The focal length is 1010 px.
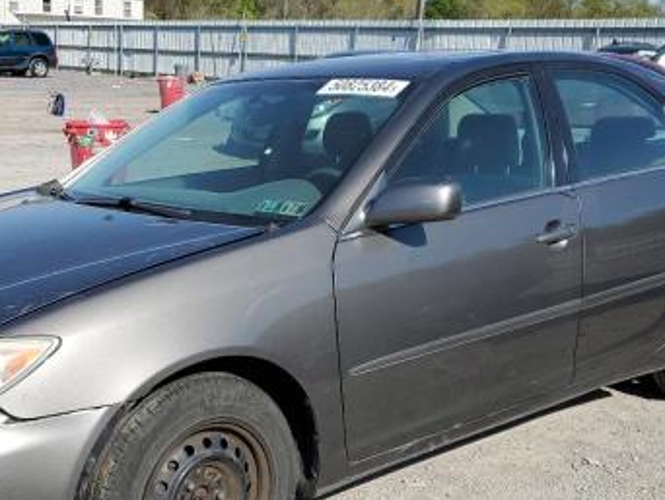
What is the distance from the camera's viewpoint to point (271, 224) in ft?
10.8

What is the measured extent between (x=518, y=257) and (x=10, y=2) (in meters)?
67.7

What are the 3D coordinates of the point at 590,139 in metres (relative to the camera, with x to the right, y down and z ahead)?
(1.06, -0.45, 4.30)

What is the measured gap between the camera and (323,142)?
3.70 meters

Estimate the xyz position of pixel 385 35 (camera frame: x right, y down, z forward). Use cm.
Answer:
(163, -662, 3206)

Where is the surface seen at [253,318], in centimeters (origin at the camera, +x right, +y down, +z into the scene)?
(-24, 20, 301)

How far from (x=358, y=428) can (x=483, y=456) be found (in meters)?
1.14

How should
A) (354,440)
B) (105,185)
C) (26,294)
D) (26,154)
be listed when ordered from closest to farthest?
(26,294) → (354,440) → (105,185) → (26,154)

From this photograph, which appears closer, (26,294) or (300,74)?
(26,294)

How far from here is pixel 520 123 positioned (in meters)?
4.08

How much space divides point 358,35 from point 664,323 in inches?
1146

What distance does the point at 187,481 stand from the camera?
2910mm

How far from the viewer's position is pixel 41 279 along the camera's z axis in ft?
9.63

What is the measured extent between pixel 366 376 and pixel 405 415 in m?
0.27

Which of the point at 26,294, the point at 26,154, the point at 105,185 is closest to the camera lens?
the point at 26,294

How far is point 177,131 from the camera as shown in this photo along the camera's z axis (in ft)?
14.3

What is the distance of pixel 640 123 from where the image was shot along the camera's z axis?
4622 millimetres

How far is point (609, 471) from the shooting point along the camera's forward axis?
4.20 meters

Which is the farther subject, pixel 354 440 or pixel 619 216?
pixel 619 216

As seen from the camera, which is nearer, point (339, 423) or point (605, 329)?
point (339, 423)

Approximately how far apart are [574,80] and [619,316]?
100 centimetres

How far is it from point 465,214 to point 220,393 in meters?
1.22

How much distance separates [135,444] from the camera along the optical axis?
2.74 m
